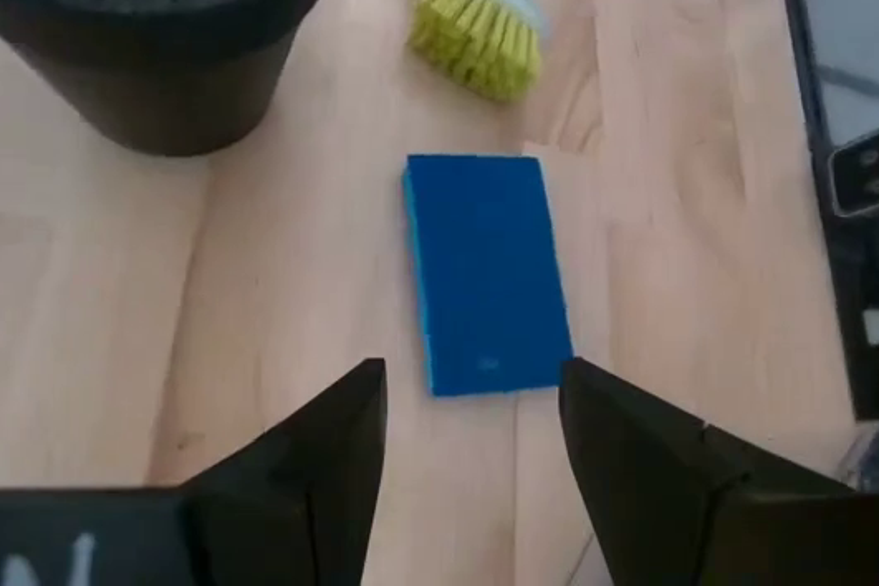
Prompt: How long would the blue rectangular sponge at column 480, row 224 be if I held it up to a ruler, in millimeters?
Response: 104

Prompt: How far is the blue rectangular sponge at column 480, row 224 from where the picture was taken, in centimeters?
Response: 23

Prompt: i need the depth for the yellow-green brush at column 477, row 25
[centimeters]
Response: 24

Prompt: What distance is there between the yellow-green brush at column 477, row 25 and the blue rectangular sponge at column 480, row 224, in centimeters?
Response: 9

